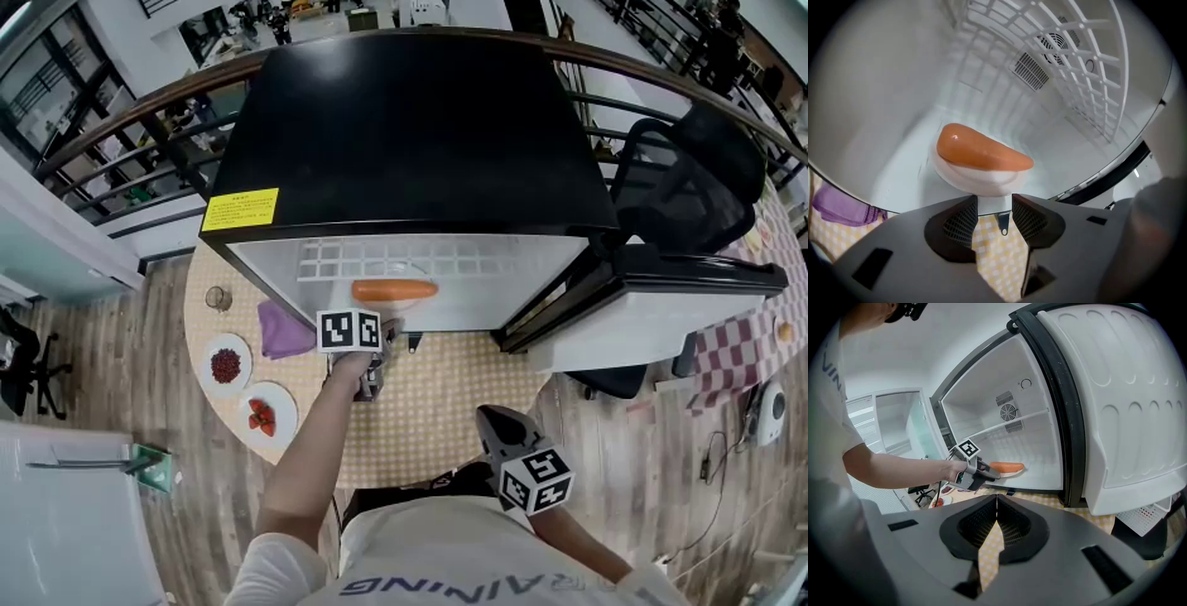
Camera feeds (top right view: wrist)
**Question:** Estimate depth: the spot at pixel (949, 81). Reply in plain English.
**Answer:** I'd estimate 14.3 centimetres.

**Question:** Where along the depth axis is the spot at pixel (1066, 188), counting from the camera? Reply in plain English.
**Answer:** 18.8 centimetres or so.

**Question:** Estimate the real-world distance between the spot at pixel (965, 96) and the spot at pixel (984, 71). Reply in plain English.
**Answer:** Estimated: 6.7 centimetres.

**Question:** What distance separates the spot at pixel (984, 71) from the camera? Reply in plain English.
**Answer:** 14.8 centimetres from the camera.

